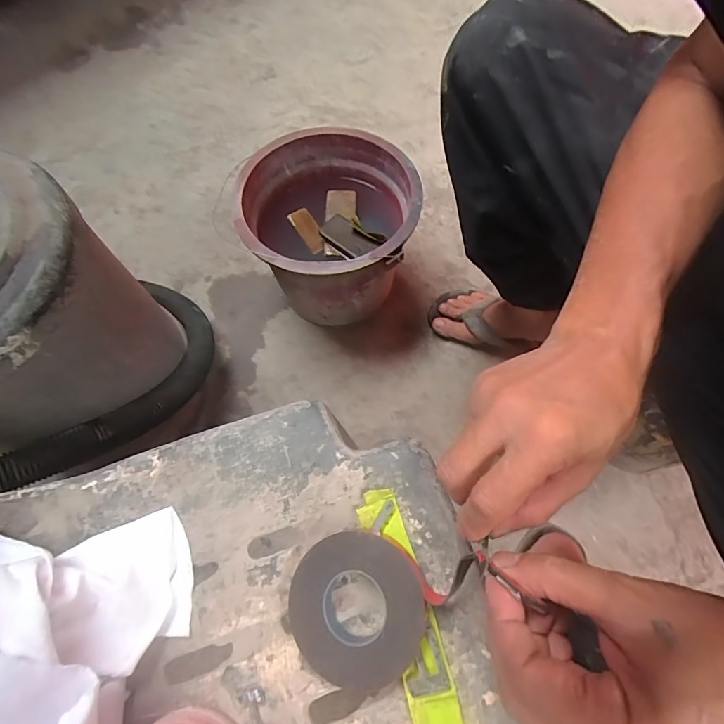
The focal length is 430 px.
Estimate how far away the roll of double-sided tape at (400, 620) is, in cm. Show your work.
Edge pixels: (406, 551), (311, 668)
Physical size ≈ 9.0 cm
Apparent size = √((406 − 311)² + (668 − 551)²) = 151 px
Depth = focal length × physical size / apparent size = 430 × 9.0 / 151 = 25.6 cm
